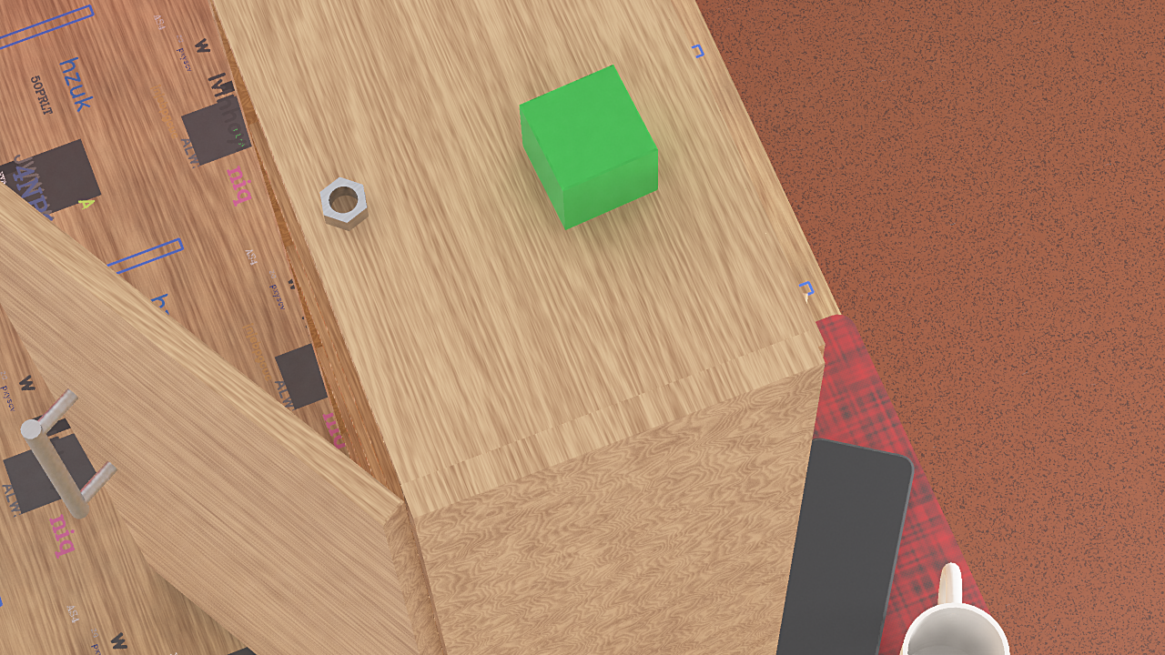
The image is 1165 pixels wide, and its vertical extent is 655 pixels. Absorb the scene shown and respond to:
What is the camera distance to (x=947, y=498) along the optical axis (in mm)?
2866

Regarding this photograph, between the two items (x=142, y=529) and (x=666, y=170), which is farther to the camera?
(x=142, y=529)

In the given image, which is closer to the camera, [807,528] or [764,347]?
[764,347]

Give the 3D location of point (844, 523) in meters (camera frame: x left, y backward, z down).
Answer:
(-0.172, -1.948, 0.129)

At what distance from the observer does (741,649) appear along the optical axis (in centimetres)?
170.8

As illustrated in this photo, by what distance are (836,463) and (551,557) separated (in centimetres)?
60.3

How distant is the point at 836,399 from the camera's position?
1987 millimetres

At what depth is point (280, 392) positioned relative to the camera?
6.552 ft

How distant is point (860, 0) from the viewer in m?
3.057

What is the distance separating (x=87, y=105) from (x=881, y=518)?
2.053ft

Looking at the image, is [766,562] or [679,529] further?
[766,562]

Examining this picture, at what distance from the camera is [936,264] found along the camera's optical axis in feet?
9.685

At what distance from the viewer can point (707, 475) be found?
1365mm

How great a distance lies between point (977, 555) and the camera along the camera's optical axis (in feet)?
9.335

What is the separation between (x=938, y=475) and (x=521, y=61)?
5.278 ft

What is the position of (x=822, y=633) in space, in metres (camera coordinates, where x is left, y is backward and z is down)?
(-0.156, -1.922, 0.199)

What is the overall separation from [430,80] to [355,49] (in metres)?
0.038

